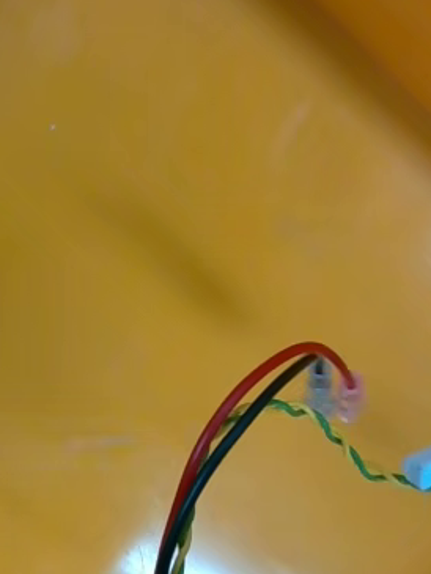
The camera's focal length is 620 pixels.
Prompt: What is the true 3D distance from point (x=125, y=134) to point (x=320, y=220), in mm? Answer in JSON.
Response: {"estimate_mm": 58}

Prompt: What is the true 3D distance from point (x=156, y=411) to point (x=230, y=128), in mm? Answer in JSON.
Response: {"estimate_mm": 87}

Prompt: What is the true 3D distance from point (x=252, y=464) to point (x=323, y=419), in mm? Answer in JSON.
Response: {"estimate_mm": 28}

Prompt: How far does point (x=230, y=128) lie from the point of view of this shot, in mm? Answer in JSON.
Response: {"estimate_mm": 170}

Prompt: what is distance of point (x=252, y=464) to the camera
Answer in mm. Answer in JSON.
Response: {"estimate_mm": 200}

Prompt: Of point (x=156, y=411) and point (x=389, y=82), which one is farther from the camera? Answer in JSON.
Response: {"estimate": "point (x=156, y=411)"}

